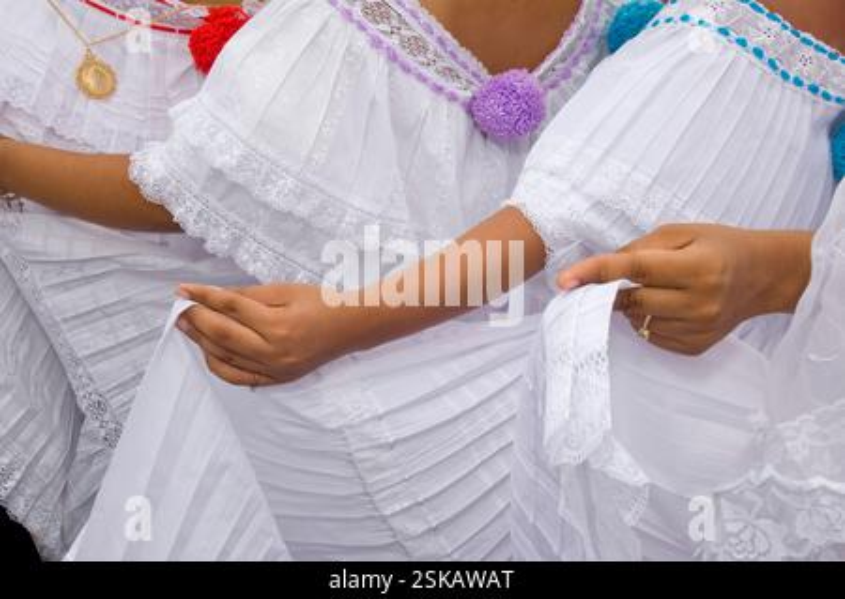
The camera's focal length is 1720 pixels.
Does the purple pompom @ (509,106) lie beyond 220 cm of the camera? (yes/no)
No
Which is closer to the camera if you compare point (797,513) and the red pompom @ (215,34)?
point (797,513)
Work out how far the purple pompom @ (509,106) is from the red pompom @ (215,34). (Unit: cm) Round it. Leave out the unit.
26
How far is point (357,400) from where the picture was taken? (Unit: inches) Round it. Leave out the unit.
50
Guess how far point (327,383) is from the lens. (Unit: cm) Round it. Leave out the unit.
126
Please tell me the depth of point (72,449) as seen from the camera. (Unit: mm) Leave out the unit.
1569
